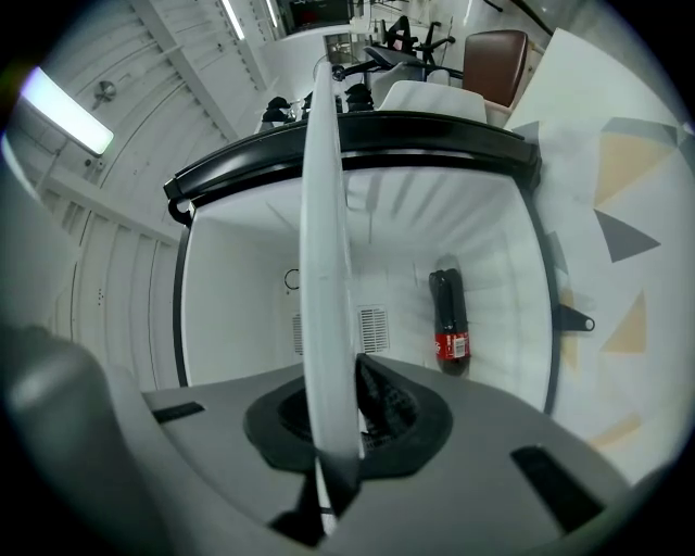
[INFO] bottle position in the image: 447,316
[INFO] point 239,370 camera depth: 20.2 centimeters
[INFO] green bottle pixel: No green bottle in view
